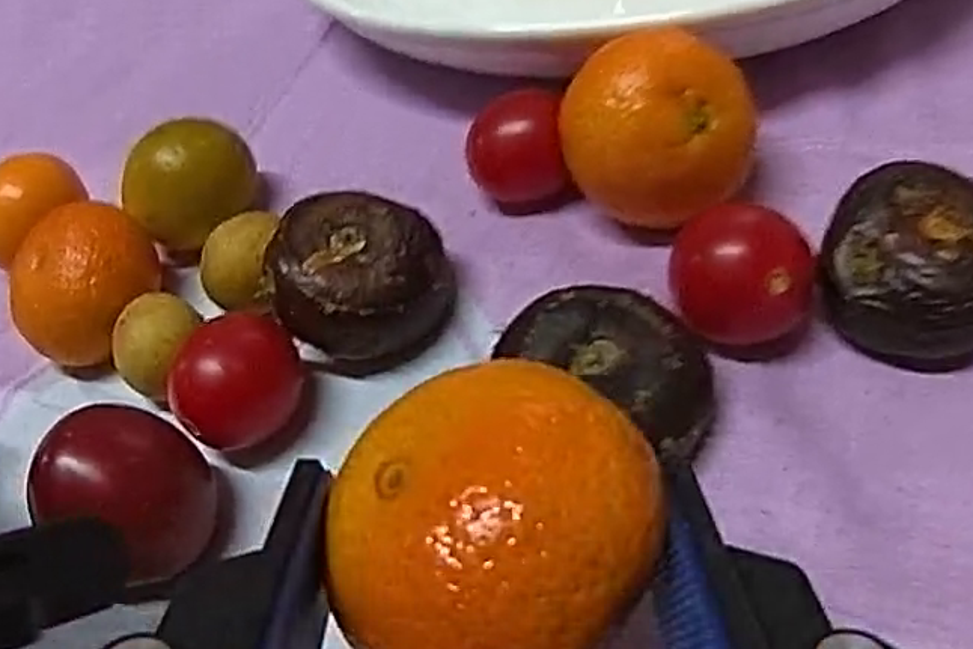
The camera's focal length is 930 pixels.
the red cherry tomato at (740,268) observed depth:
17.2 cm
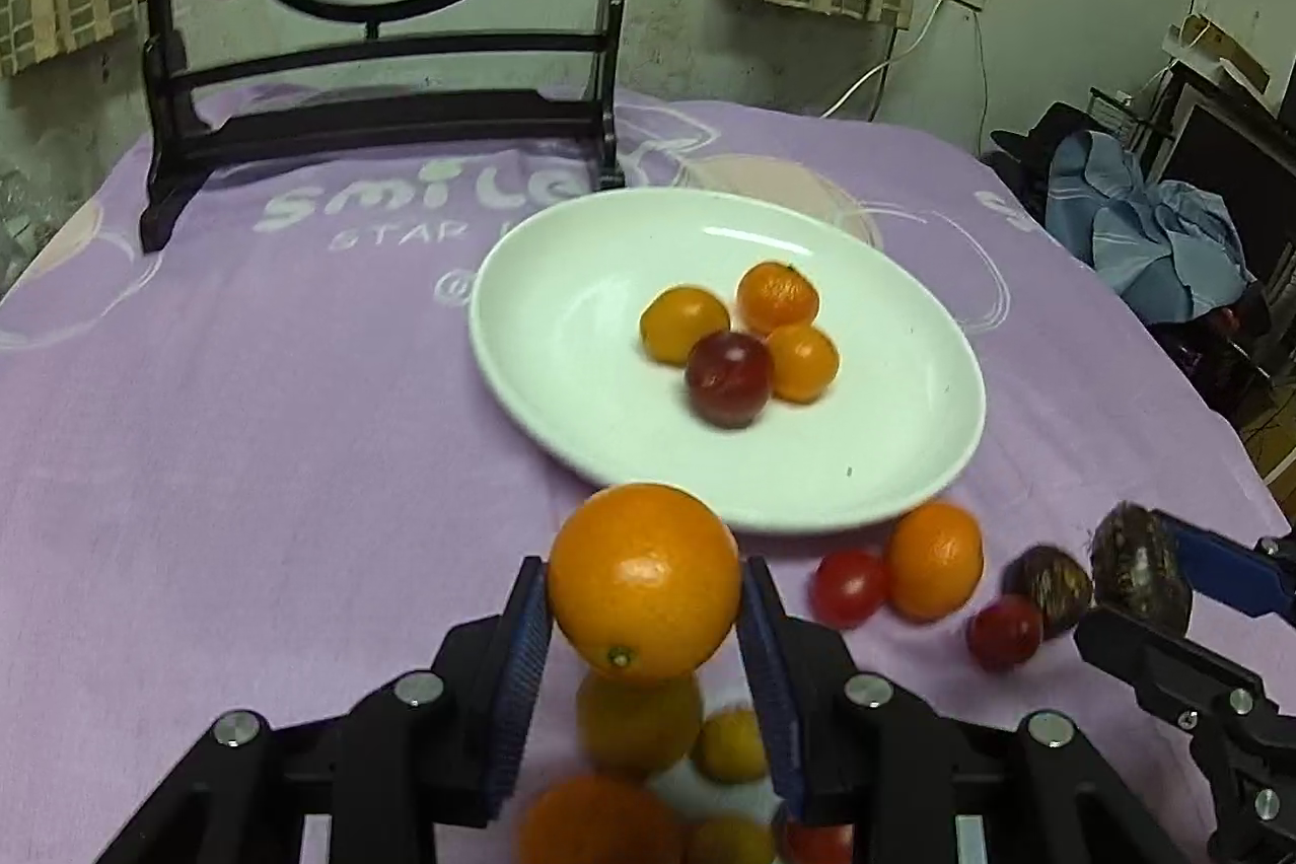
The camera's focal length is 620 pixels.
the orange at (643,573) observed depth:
10.0 cm
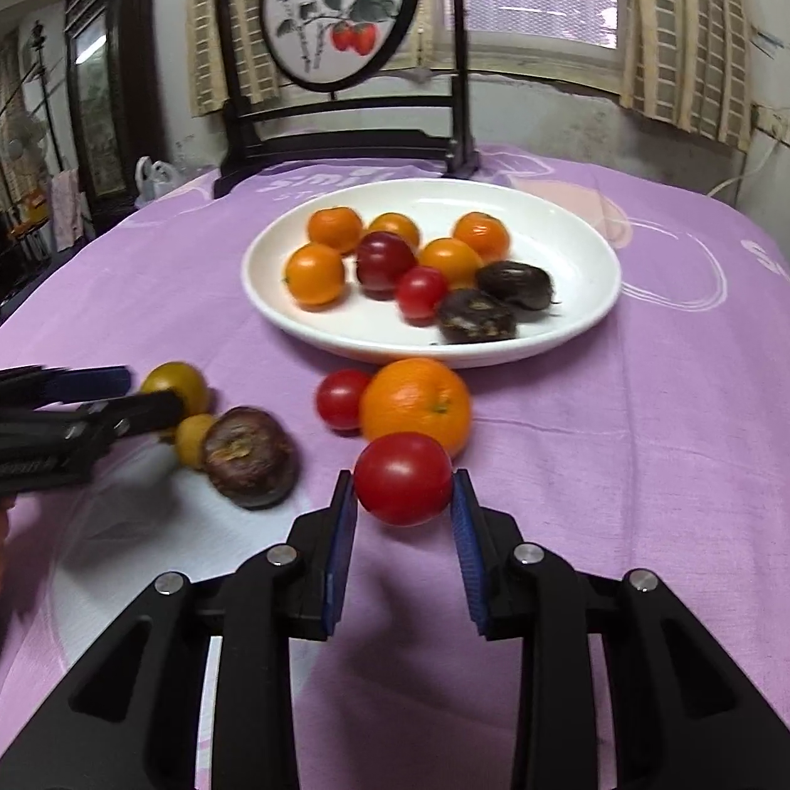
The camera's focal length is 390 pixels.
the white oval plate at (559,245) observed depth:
27.1 cm
